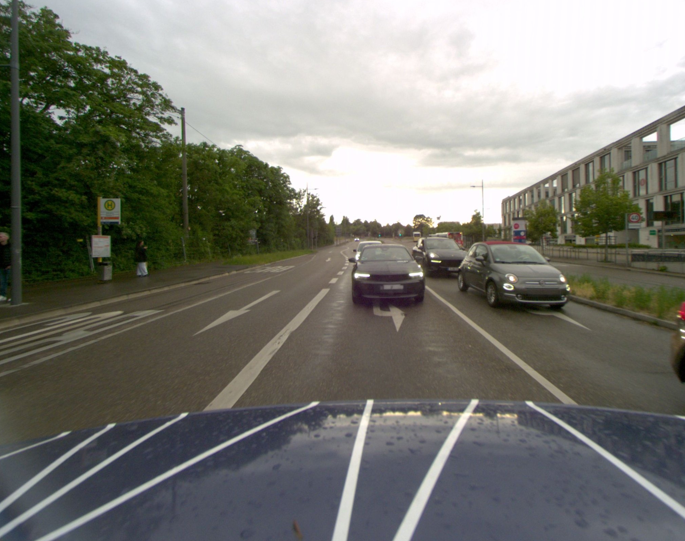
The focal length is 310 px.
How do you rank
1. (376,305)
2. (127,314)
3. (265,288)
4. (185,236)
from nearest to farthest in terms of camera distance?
(376,305), (127,314), (265,288), (185,236)

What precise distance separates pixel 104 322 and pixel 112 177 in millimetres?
10398

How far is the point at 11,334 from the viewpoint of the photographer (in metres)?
7.32

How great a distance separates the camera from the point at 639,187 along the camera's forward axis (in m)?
35.1

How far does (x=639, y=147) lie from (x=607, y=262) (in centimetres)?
2778

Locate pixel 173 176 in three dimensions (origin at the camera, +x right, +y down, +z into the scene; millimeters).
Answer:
(-13082, -7470, 25108)

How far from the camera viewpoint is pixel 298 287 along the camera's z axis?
39.5 ft

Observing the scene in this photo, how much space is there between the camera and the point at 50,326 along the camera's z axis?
776 centimetres

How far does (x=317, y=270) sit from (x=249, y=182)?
24.0m

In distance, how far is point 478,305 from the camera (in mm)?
7616

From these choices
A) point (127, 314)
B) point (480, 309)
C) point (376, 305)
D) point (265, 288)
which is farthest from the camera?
point (265, 288)

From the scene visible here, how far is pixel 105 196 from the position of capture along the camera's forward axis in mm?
14725

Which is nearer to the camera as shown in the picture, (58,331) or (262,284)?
(58,331)

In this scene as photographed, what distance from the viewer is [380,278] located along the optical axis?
22.6ft

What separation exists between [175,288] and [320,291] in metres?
6.21

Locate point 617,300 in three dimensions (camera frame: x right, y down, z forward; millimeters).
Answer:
(6352, 694, 6646)

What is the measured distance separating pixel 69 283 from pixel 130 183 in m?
5.94

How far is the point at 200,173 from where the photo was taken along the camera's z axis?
27058 millimetres

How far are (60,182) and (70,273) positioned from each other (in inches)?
161

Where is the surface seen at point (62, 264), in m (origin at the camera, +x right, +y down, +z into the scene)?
(-11.94, -0.35, 14.60)

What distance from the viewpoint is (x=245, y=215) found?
32.5m

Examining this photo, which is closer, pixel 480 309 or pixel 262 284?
pixel 480 309

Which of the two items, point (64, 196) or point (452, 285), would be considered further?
point (64, 196)
